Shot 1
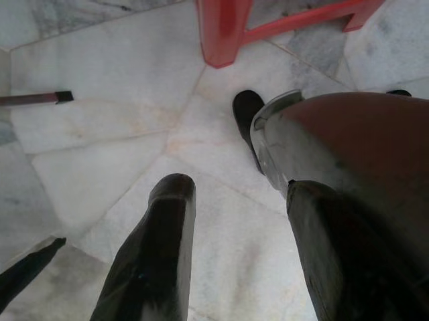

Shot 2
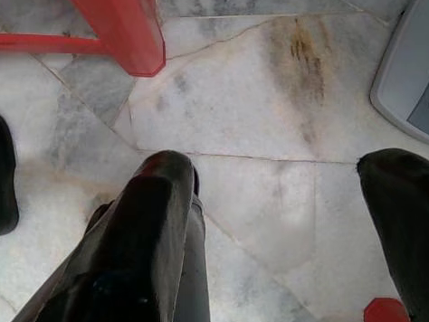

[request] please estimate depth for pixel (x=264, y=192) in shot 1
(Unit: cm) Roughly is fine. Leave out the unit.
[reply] 62
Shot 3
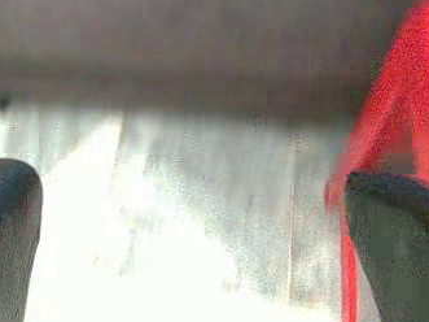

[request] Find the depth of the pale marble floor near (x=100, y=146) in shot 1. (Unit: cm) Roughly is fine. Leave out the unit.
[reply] 62
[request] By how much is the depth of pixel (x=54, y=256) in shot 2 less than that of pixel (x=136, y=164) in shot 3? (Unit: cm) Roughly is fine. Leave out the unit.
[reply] 24
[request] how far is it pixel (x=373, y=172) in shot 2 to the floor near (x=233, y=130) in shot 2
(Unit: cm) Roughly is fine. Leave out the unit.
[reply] 54
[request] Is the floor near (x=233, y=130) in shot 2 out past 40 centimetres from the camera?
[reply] Yes.
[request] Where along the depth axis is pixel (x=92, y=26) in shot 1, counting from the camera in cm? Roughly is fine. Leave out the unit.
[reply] 58
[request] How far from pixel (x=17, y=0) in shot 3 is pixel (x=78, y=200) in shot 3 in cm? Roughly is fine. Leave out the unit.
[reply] 38
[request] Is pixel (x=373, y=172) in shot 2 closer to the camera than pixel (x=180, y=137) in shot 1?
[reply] Yes.
